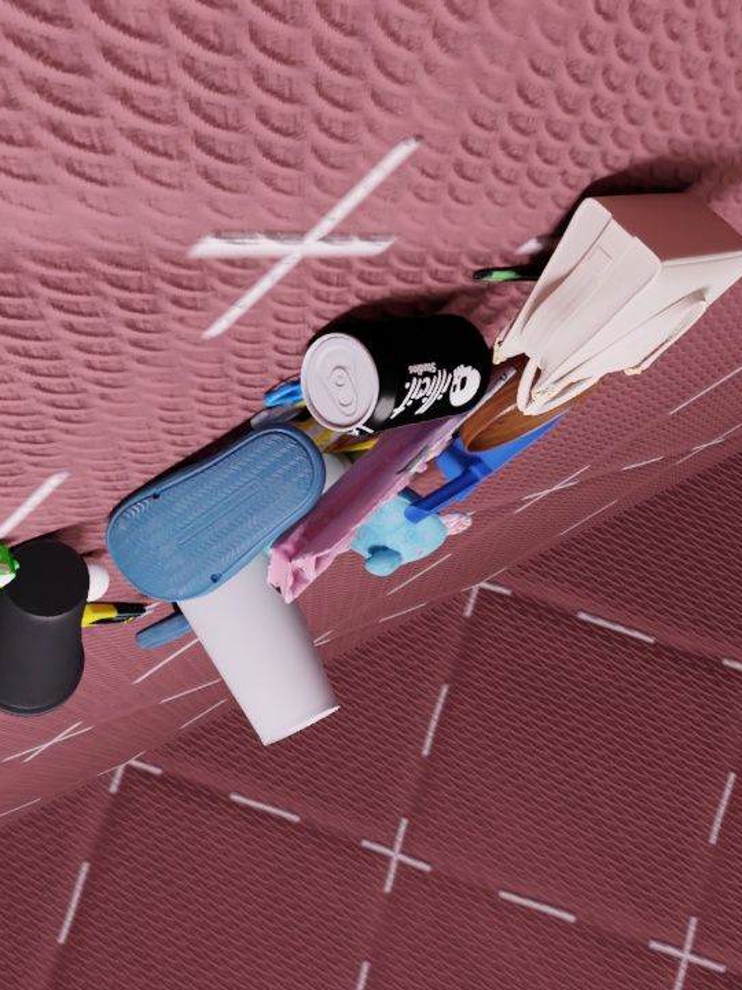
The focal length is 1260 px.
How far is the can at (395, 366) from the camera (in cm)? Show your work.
Edges: (300, 383), (492, 365)
Physical size across the view: about 14.5 cm
Size in pixels = sqrt((492 - 300)^2 + (383 - 365)^2) = 193 px
Distance = focal length * physical size / size in pixels = 1260 * 14.5 / 193 = 94.7 cm
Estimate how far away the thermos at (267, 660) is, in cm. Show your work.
Edges: (222, 584), (309, 726)
Physical size across the view: about 16.2 cm
Size in pixels = sqrt((309 - 222)^2 + (726 - 584)^2) = 167 px
Distance = focal length * physical size / size in pixels = 1260 * 16.2 / 167 = 122.2 cm
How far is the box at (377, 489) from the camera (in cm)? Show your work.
Edges: (472, 412), (289, 603)
Physical size across the view: about 22.2 cm
Size in pixels = sqrt((472 - 289)^2 + (603 - 412)^2) = 265 px
Distance = focal length * physical size / size in pixels = 1260 * 22.2 / 265 = 105.6 cm
